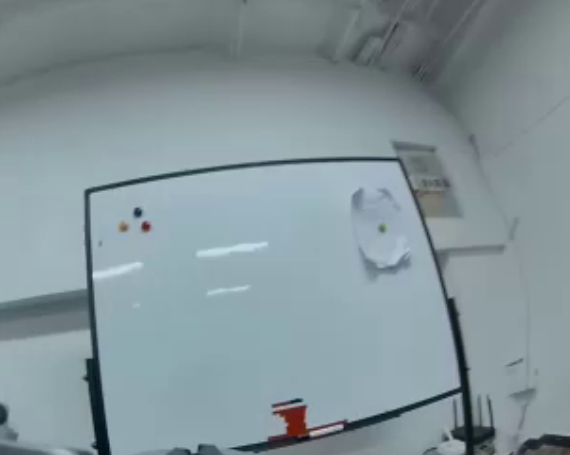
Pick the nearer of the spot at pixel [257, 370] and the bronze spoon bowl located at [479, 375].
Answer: no bronze spoon bowl visible
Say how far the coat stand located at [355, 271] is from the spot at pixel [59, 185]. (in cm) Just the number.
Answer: no coat stand in this image
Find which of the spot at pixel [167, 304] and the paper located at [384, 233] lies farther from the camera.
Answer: paper located at [384, 233]
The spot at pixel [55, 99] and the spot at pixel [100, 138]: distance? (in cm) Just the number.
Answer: 55.6
